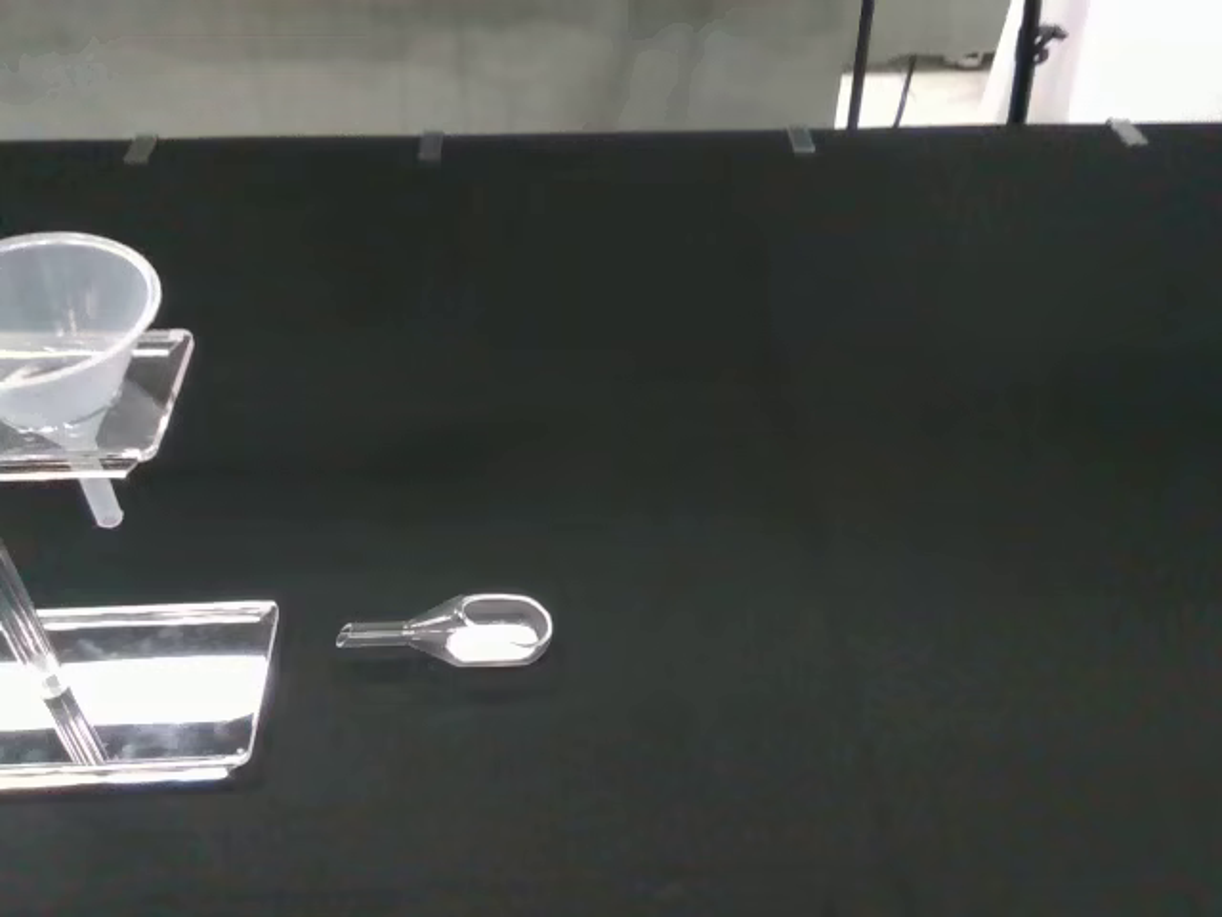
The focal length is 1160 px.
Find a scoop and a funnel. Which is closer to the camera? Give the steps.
Scoop: pixel (461, 633), depth ≈ 58.6 cm
Funnel: pixel (67, 327), depth ≈ 44.9 cm
Compare the depths: 44.9 < 58.6
Answer: funnel
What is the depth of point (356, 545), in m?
0.640
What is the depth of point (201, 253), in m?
0.852
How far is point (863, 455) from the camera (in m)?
0.704
